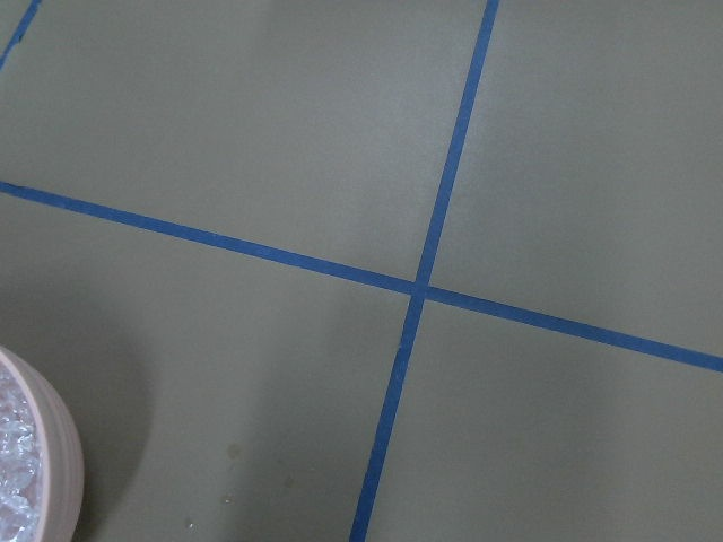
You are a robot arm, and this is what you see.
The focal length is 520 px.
From the viewpoint of this photo, the surface at x=194, y=304 is 38.6 cm away.
The surface at x=194, y=304 and the surface at x=90, y=334 are 7.9 cm apart.
The actual distance between the surface at x=416, y=242 and the surface at x=189, y=478 is close to 22.8 cm.
From where the picture was taken, the surface at x=128, y=475 is about 35.4 cm away.
